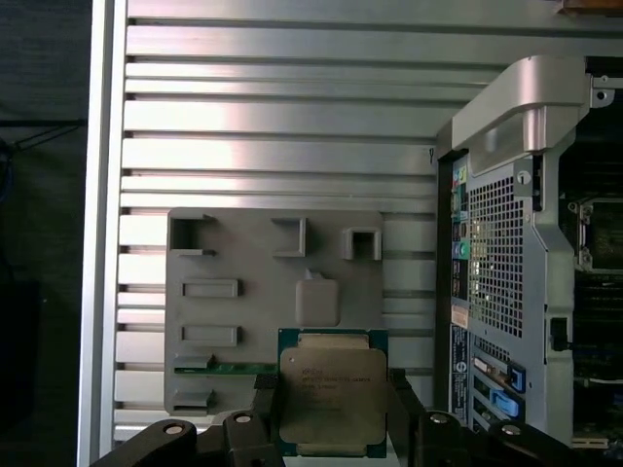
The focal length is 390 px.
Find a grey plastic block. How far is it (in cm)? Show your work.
Location: (362, 242)
Edge pixels: (343, 243), (381, 243)
Size in pixels = 381 - 343 = 38 px
Actual size ≈ 3.5 cm
Distance from the camera = focal length * actual size / size in pixels = 390 * 3.5 / 38 = 35.9 cm
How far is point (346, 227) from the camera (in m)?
0.393
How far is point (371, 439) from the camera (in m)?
0.151
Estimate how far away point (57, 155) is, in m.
1.261
